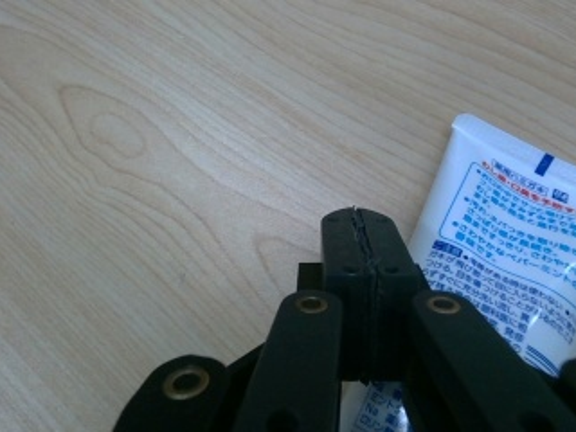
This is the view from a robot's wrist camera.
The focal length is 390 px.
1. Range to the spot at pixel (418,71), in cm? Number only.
14.0
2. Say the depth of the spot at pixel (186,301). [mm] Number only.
123
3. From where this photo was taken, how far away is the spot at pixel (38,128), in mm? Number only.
149
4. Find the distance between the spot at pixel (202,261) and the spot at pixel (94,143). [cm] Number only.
6.1
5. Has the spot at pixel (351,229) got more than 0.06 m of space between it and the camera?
yes
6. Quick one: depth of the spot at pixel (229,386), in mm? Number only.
56
